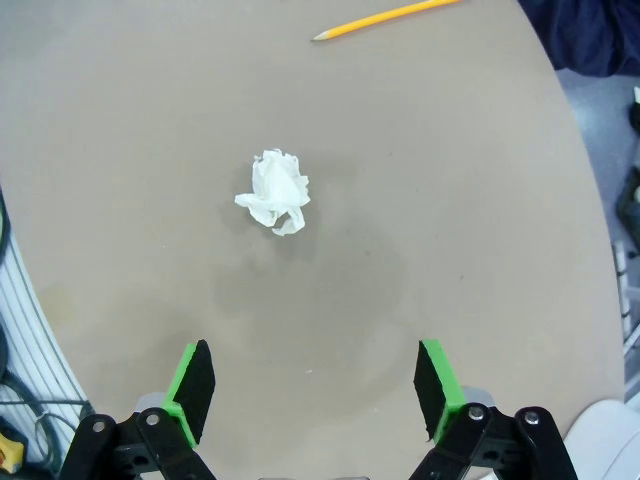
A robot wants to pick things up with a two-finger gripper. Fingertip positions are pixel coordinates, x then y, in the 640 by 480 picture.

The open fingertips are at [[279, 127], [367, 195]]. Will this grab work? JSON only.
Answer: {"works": false, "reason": "misses"}

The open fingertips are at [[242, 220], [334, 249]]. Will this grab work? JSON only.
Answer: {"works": false, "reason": "slips"}

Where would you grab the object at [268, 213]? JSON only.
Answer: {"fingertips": [[241, 223], [314, 162]]}

